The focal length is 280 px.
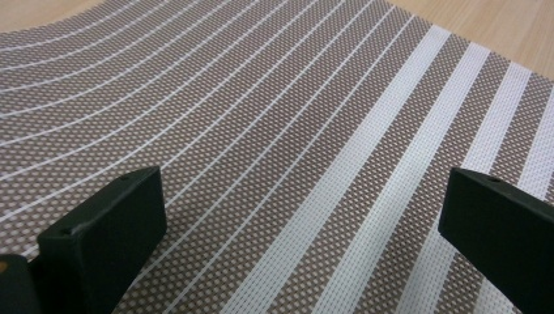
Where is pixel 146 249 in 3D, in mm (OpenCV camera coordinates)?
(-34, 24, 75)

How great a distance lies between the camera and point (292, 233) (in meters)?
0.107

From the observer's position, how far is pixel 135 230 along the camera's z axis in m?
0.070

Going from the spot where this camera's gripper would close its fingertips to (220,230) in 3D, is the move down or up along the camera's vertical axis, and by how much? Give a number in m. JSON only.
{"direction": "down", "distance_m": 0.020}

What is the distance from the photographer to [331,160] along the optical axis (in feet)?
0.399

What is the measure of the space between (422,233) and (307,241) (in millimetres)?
45

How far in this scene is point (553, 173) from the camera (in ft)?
0.407

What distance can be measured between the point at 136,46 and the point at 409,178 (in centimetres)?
14.6

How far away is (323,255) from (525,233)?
0.196ft

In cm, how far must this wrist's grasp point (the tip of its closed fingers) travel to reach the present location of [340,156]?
2.1

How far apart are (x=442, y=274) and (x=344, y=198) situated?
44mm

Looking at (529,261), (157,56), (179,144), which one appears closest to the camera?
(529,261)

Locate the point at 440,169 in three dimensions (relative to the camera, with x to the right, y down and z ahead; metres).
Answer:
(0.071, 0.005, 0.122)

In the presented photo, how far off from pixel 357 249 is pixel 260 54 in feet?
0.340

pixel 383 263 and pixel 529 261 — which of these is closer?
pixel 529 261

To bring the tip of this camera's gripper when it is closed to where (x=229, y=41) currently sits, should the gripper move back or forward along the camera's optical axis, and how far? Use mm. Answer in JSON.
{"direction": "forward", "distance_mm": 35}

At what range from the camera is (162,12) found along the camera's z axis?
0.513 ft

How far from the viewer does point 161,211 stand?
0.270 ft

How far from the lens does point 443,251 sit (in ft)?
0.350

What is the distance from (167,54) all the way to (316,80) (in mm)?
76

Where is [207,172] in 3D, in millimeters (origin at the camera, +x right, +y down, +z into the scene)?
(-29, 6, 116)

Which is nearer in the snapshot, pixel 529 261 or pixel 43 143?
pixel 529 261

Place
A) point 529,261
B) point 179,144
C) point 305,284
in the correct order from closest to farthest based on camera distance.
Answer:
point 529,261
point 305,284
point 179,144

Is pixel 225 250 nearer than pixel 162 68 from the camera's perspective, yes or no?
Yes

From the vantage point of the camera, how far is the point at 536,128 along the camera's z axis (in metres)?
0.135

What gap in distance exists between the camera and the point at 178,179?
4.48 inches

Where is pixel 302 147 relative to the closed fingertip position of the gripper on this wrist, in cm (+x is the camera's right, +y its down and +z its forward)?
(0.1, -1.2, 1.0)
